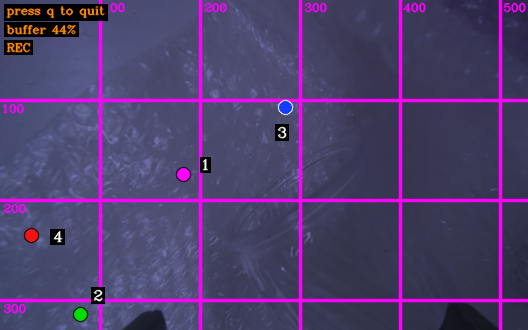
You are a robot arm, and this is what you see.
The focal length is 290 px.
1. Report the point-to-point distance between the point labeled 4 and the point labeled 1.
Roughly 6.8 centimetres
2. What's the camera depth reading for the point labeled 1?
Roughly 13.9 centimetres
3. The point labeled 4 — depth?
Roughly 12.9 centimetres
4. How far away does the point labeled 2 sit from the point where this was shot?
Roughly 13.6 centimetres
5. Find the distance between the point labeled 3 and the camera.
Roughly 14.4 centimetres
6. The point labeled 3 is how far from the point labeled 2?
Roughly 13.2 centimetres
